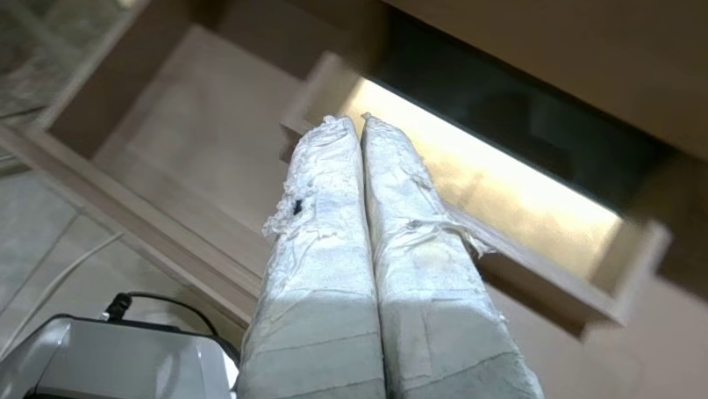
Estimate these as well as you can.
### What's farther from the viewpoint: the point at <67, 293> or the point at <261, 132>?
point at <67, 293>

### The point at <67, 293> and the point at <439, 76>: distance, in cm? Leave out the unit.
74.5

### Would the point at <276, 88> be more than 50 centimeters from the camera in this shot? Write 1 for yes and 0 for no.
1

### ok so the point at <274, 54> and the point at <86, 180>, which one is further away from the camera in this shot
point at <274, 54>

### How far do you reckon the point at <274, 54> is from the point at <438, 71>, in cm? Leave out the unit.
24.1

